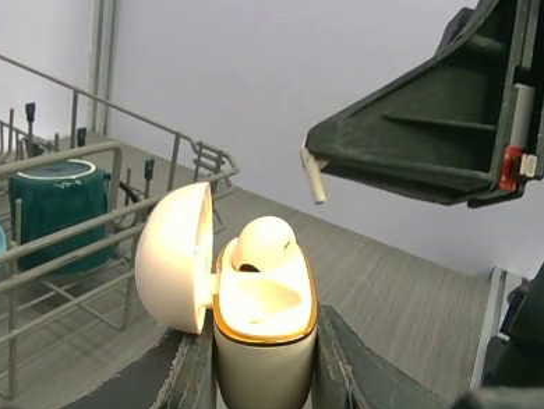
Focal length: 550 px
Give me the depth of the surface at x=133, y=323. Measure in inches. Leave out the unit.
20
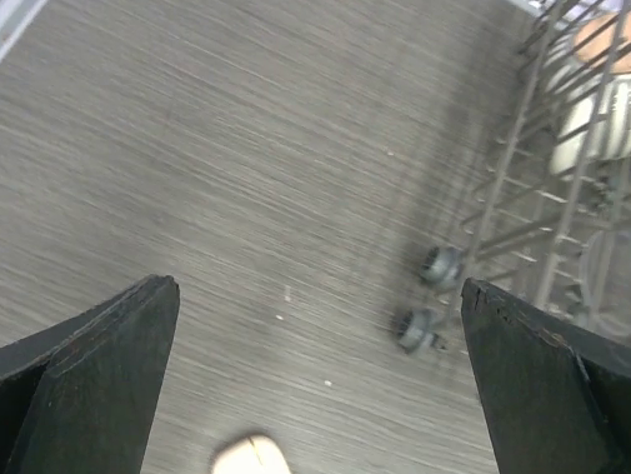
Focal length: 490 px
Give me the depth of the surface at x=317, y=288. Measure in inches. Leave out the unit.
14
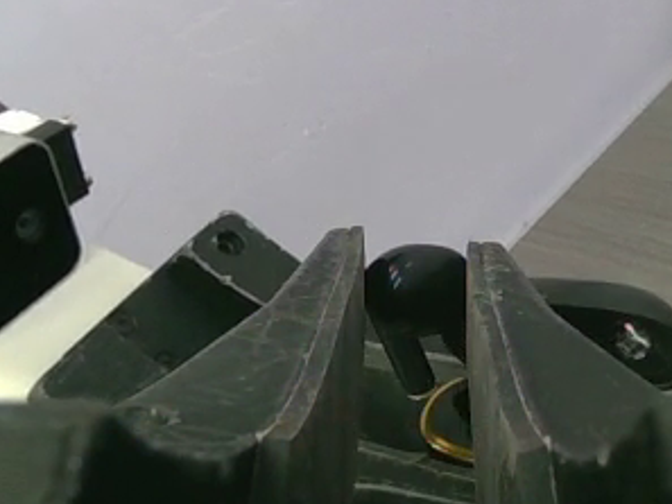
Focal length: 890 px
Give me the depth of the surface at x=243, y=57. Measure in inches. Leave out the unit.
27
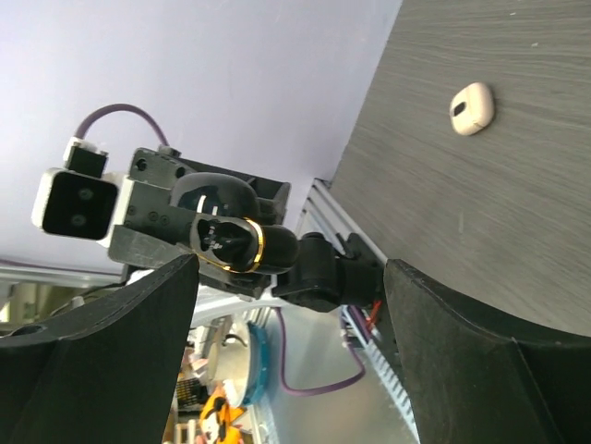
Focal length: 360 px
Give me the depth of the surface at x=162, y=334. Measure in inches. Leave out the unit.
4
